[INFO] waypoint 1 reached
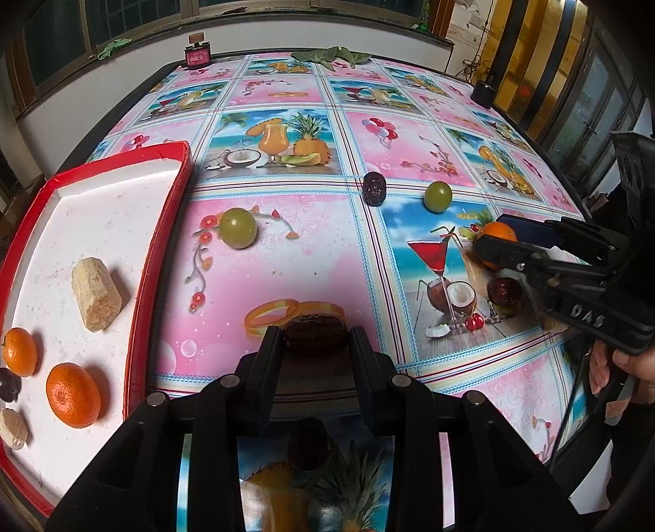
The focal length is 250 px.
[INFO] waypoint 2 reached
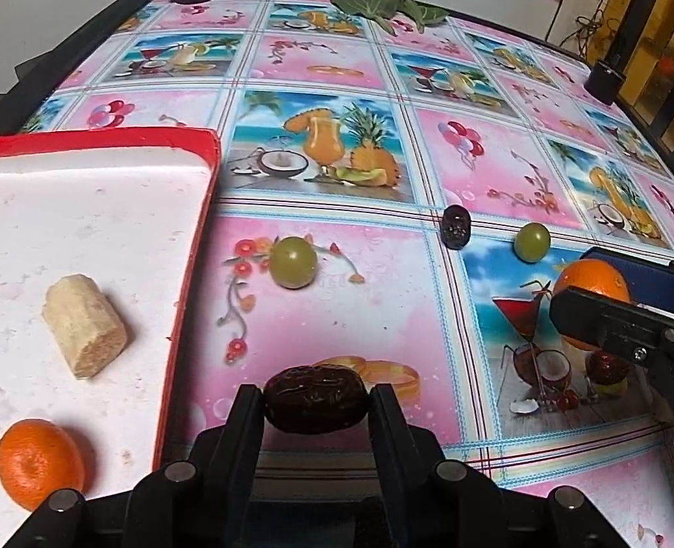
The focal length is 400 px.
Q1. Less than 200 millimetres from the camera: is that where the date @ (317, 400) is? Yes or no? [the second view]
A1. Yes.

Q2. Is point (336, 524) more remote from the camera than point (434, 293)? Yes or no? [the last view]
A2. No.

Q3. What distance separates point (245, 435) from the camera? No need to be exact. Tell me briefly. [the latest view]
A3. 92 millimetres.

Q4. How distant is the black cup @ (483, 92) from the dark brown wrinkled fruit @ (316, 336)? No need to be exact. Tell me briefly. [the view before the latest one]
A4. Looks like 645 millimetres.

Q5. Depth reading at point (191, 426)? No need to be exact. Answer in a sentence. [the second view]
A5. Its depth is about 149 millimetres.

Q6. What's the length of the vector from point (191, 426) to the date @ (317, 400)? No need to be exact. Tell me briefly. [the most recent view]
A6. About 70 millimetres apart.

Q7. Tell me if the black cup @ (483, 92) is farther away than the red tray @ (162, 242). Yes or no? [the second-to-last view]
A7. Yes.

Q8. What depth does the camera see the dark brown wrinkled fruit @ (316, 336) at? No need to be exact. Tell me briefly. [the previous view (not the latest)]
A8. 115 millimetres or so.

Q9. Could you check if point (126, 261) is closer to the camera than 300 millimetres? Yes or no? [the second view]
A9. Yes.

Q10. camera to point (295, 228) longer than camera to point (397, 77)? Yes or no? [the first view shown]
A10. No.

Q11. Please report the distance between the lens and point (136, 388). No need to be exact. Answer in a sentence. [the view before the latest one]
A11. It's about 87 millimetres away.

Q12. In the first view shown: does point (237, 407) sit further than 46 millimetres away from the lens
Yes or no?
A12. Yes.

